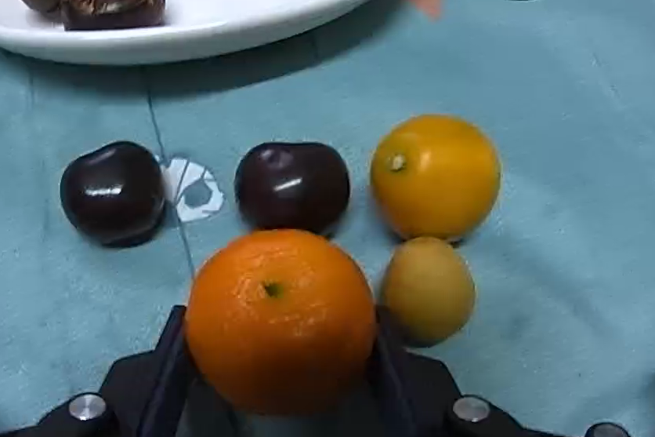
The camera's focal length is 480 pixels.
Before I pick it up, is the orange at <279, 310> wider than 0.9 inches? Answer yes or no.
yes
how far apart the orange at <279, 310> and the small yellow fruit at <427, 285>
1.5 inches
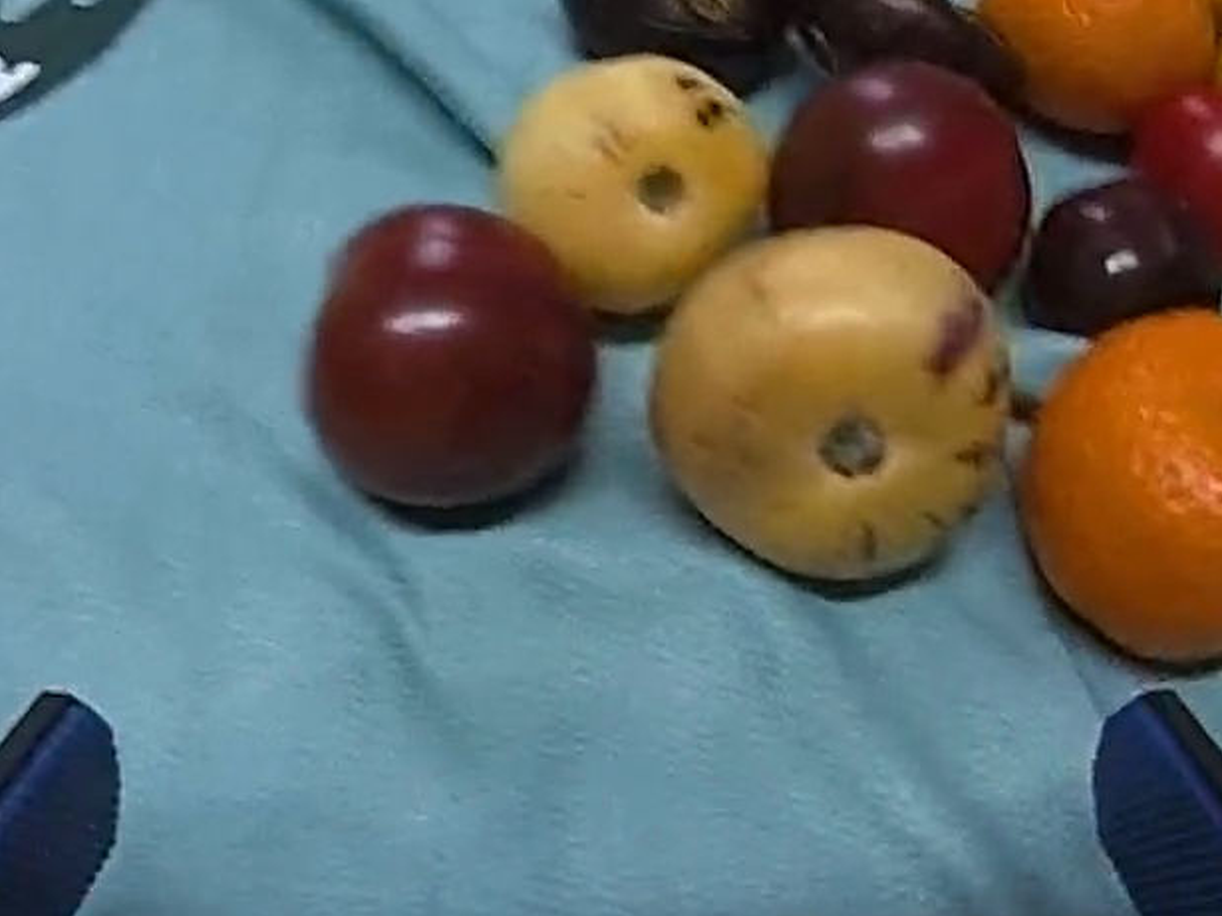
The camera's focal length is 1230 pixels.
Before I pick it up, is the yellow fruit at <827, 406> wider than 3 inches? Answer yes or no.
no
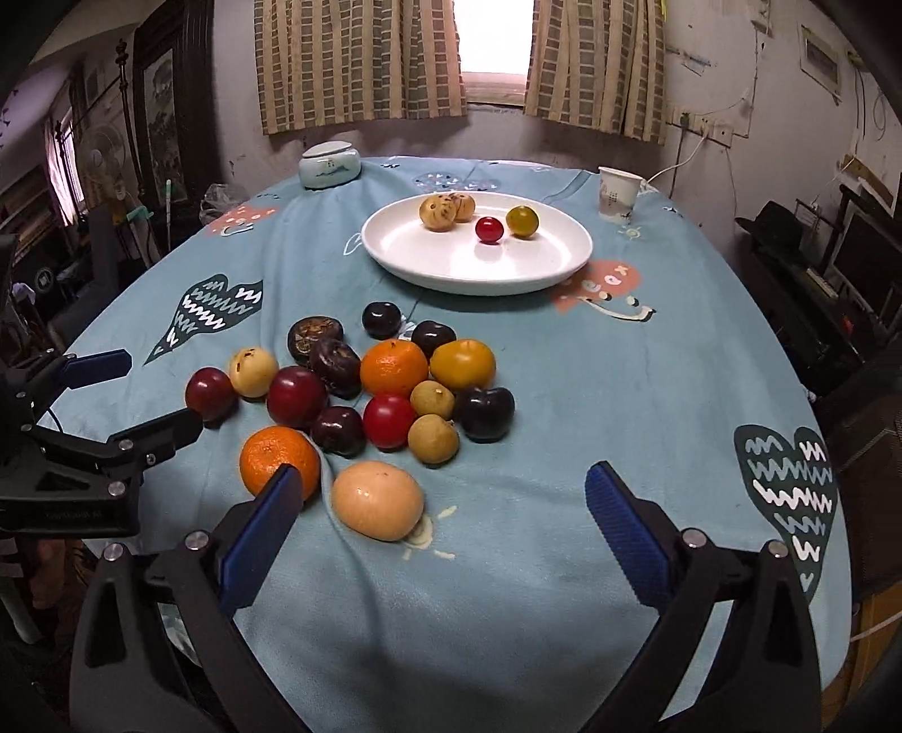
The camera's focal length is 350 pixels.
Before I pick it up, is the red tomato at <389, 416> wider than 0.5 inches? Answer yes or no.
yes
